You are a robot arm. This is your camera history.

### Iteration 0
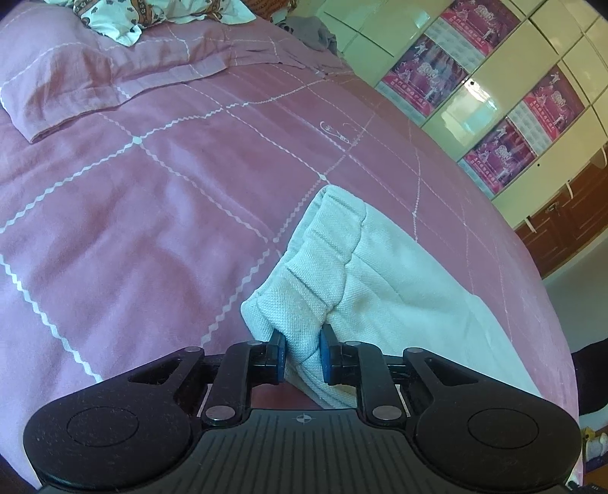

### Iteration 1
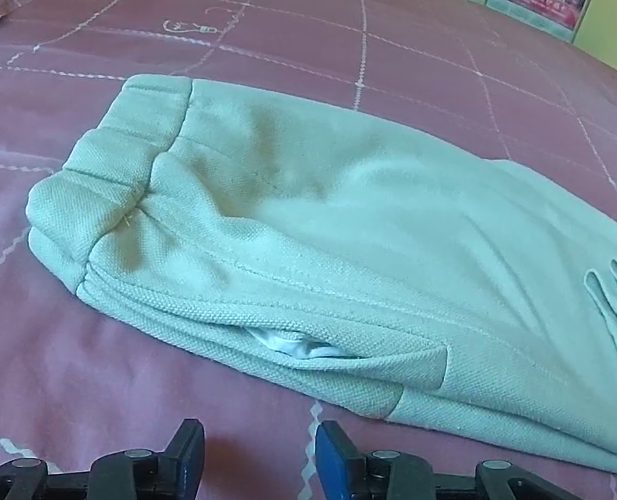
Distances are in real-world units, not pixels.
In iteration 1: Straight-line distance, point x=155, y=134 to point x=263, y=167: 6.5cm.
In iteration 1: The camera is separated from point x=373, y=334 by 17.7cm.
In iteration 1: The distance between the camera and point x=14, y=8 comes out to 49.9cm.
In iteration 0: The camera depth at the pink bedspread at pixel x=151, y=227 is 16.8cm.
